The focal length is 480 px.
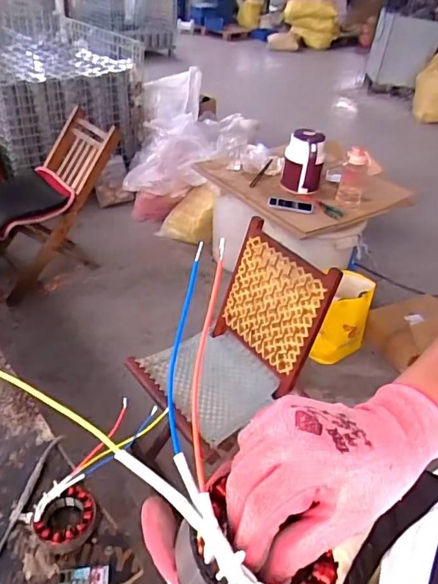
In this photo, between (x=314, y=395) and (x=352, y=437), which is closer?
(x=352, y=437)

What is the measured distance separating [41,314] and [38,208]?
0.43 metres

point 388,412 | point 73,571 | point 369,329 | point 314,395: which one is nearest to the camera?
point 388,412

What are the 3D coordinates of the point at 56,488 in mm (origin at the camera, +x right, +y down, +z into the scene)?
(-245, 294, 743)

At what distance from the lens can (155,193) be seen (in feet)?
7.50

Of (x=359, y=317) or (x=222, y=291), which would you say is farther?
(x=222, y=291)

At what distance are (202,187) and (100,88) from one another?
2.407 ft

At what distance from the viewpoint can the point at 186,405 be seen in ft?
3.85

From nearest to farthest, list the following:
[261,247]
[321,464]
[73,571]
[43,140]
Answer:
[321,464] < [73,571] < [261,247] < [43,140]

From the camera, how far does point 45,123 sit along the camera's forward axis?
93.02 inches

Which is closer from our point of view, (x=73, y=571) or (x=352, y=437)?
(x=352, y=437)

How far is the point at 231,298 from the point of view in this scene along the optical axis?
128.8 centimetres

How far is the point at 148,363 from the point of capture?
124.8 cm

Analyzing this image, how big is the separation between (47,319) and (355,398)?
1.21 meters

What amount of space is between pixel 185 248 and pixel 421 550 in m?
2.06

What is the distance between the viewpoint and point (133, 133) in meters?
2.68

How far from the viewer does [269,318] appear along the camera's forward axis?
1.21 metres

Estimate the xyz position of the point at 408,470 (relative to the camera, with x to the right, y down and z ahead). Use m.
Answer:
(0.109, 0.103, 0.280)

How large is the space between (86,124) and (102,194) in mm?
545

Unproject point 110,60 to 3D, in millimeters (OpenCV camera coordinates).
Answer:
(-570, -1221, 2513)

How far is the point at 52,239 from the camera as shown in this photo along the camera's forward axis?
197.8 cm

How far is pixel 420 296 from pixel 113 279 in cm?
134.7

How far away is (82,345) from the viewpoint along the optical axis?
72.19 inches
